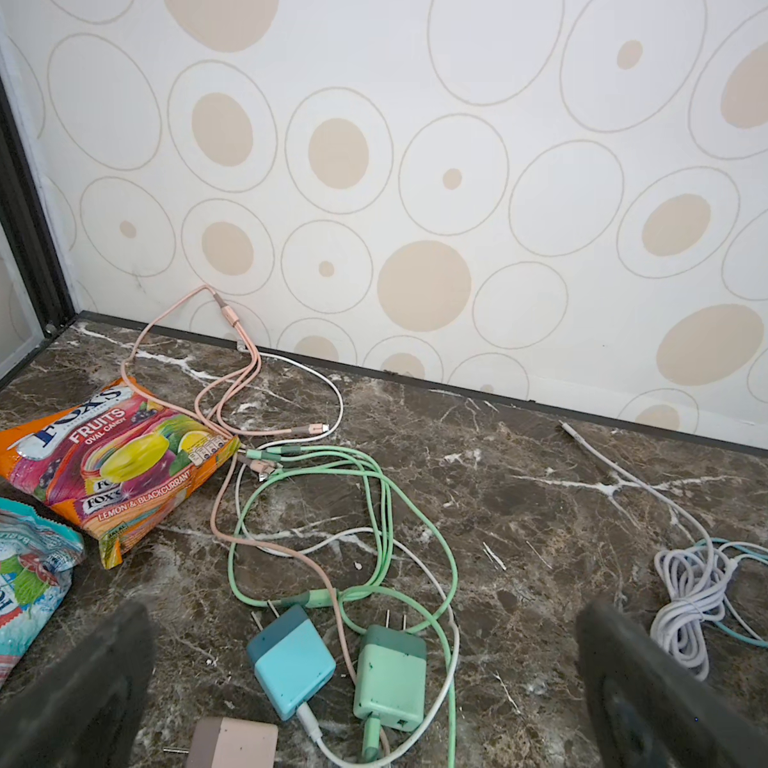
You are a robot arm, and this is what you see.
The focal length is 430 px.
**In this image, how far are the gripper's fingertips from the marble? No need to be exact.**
The fingertips are 357 mm from the marble.

